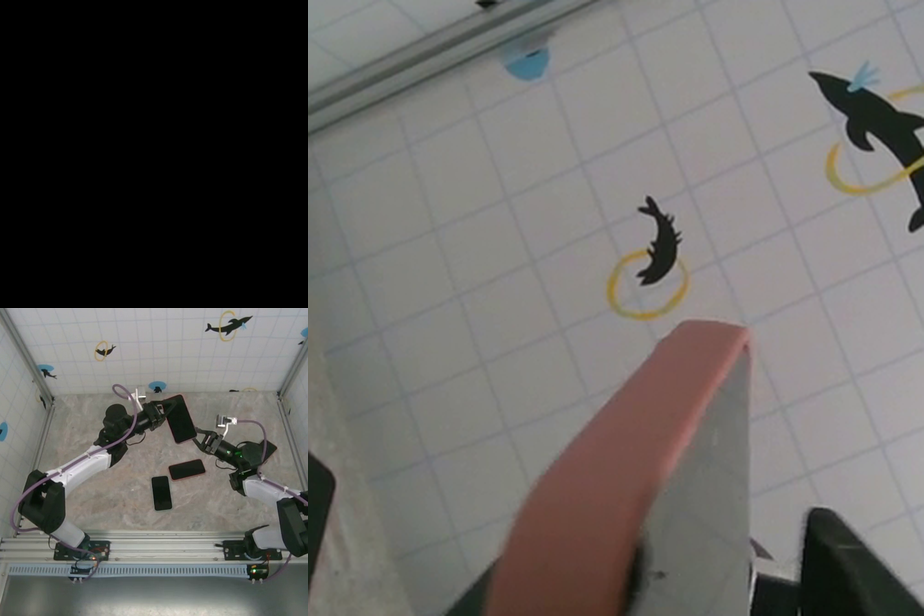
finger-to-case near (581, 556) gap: 1.5 in
